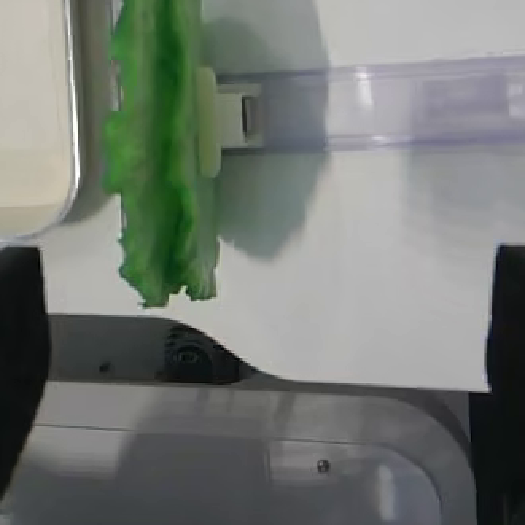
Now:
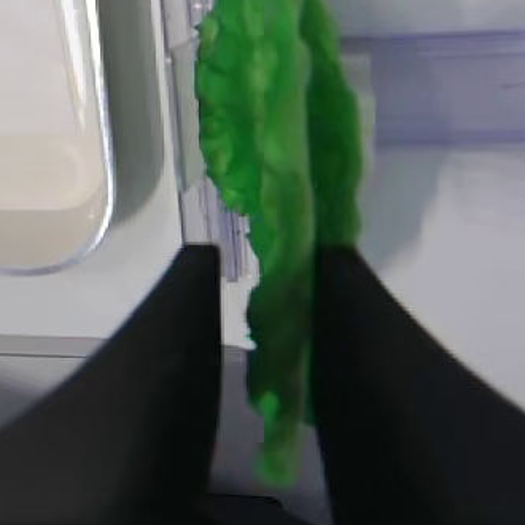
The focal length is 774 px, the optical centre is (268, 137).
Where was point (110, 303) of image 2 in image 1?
[78, 284]
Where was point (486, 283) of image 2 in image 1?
[353, 262]
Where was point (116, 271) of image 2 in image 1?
[84, 257]
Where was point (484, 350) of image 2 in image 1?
[356, 320]
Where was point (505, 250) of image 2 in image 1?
[365, 235]
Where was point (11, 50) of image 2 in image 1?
[21, 87]
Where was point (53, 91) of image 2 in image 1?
[47, 117]
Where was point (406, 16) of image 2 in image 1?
[287, 59]
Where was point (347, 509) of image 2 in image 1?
on the gripper
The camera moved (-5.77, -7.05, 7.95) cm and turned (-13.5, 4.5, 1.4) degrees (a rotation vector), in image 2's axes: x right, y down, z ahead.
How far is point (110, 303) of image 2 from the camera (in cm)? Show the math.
Same point in image 1: (78, 284)
Lens distortion: small
Without the rotation = (78, 284) rotated by (13.5, -4.5, -1.4) degrees = (17, 106)
Disparity in y = 106 - 303 = -197 px
Pixels from centre = 106 - 137 = -31 px
Depth = (focal length * move down - pixels from centre * move ahead) / disparity = (774 * (-7.05) - (-31) * 7.95) / (-197) = (-5456.7 - (-246.45)) / (-197) = -5210.25 / (-197) = 26.4 cm
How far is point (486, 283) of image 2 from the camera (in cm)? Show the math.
Same point in image 1: (353, 262)
Lens distortion: small
Without the rotation = (353, 262) rotated by (13.5, -4.5, -1.4) degrees = (292, 77)
Disparity in y = 77 - 283 = -206 px
Pixels from centre = 77 - 137 = -60 px
Depth = (focal length * move down - pixels from centre * move ahead) / disparity = (774 * (-7.05) - (-60) * 7.95) / (-206) = (-5456.7 - (-477)) / (-206) = -4979.7 / (-206) = 24.2 cm
